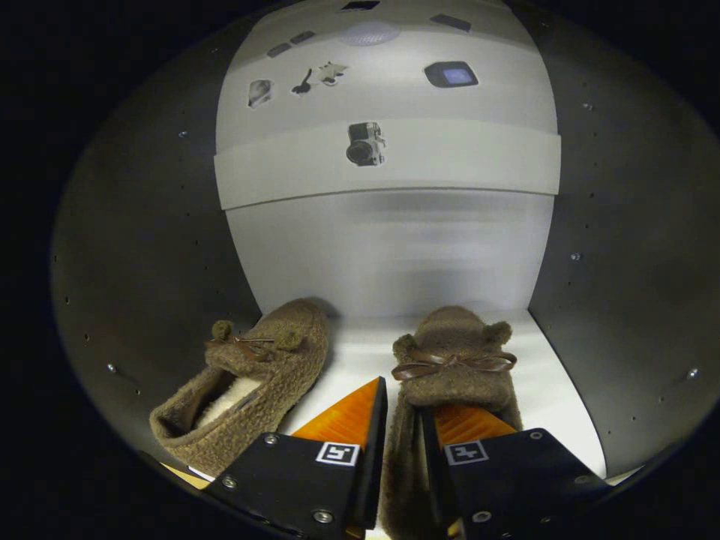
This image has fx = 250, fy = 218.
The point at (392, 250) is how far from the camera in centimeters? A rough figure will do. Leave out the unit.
24
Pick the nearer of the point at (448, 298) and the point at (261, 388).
point at (261, 388)
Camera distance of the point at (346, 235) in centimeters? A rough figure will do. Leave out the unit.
24
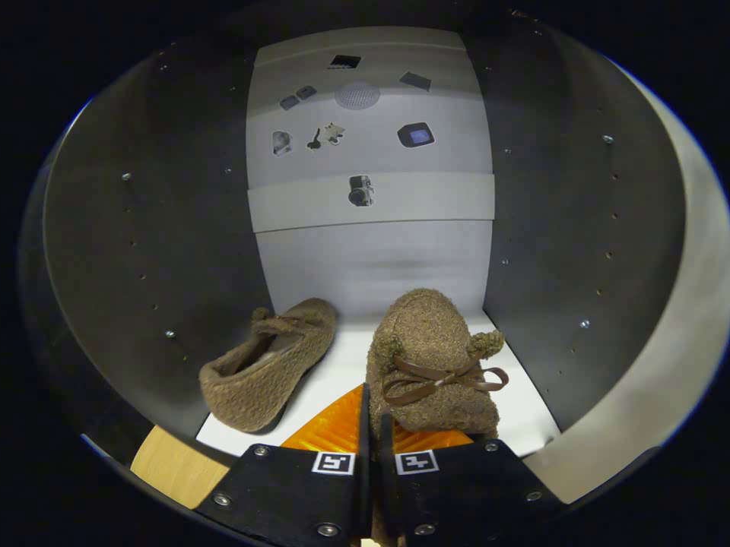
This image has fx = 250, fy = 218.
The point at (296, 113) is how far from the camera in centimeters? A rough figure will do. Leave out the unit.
28
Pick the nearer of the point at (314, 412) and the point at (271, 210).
point at (314, 412)
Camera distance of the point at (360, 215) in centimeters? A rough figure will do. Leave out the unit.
33
